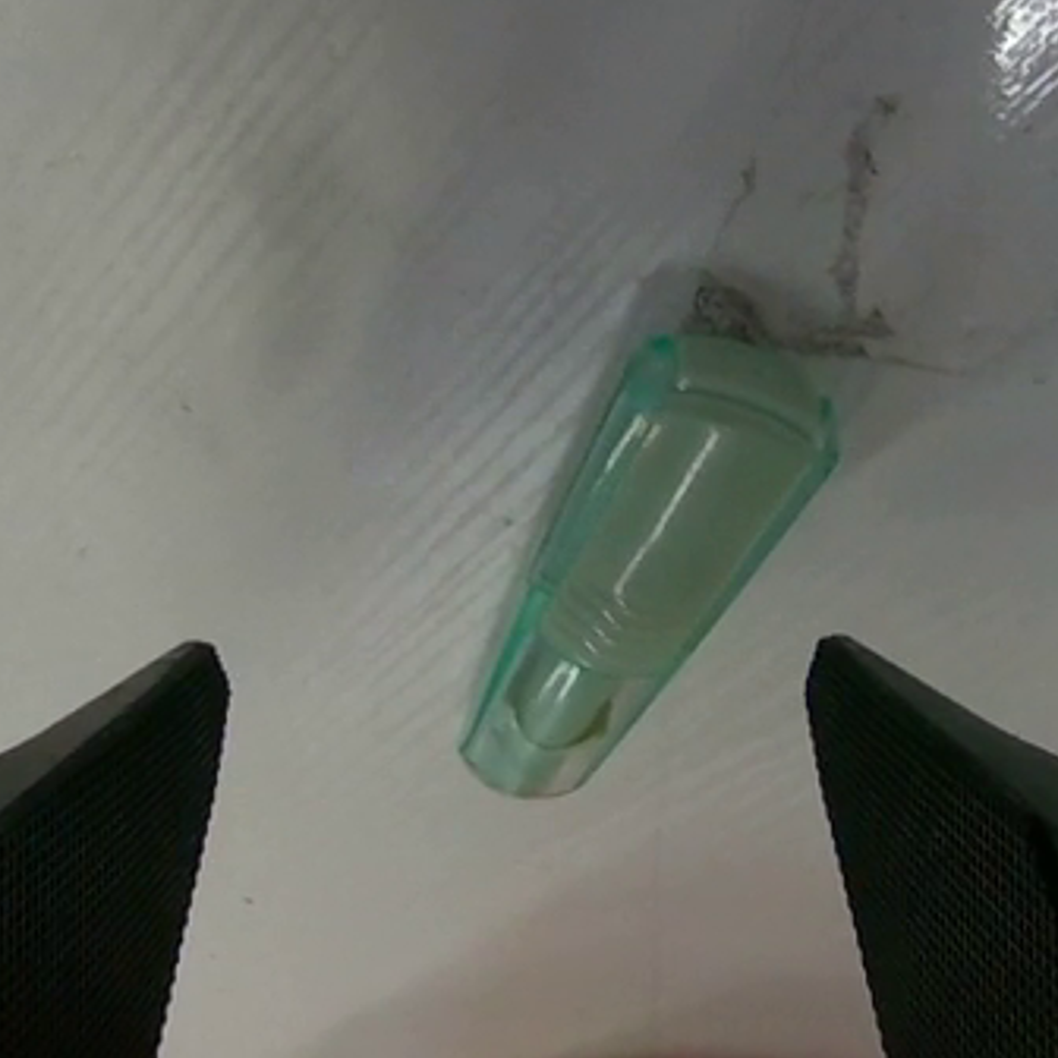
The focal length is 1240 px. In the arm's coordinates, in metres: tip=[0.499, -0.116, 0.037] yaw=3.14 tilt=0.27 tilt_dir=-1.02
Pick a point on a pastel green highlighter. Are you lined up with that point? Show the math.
Pastel green highlighter: at (716, 442)
Going straight down, the gripper lands at: (537, 535)
Offset right in the image ≈ 0.022 m
Offset up in the image ≈ 0.021 m
Image right, in the arm's axes = (cos(yaw), sin(yaw)) = (cos(3.14), sin(3.14)) = (-1.000, 0.002)
Image up, in the arm's axes = (-sin(yaw), cos(yaw)) = (-0.002, -1.000)
Move = offset right * image right + offset up * image up = 0.022 * (-1.000, 0.002) + 0.021 * (-0.002, -1.000) = (-0.022, -0.021) m
Goal = tip + move = (0.499, -0.116) + (-0.022, -0.021) = (0.477, -0.137) m
Distance to move = sqrt((-0.022)^2 + (-0.021)^2) = 0.030 m
Lined up (within 0.02 m)? 0.030 >= 0.02, so no
